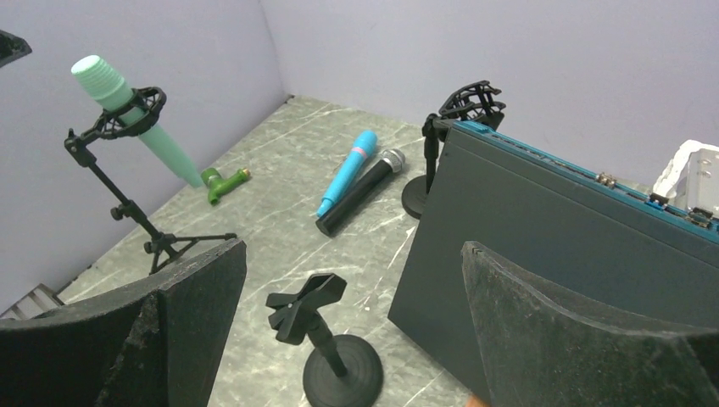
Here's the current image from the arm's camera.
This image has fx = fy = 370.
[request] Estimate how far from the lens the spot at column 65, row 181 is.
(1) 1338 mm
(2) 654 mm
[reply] (2)
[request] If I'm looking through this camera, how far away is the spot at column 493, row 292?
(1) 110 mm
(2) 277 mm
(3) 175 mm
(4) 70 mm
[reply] (1)
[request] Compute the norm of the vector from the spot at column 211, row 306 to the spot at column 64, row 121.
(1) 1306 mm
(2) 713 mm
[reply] (2)
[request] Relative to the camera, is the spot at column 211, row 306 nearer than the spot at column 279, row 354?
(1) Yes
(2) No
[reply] (1)
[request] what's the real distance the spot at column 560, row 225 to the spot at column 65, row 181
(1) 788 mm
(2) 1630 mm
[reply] (1)
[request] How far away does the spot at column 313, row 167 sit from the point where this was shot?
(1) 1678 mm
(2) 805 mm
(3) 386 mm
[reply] (2)
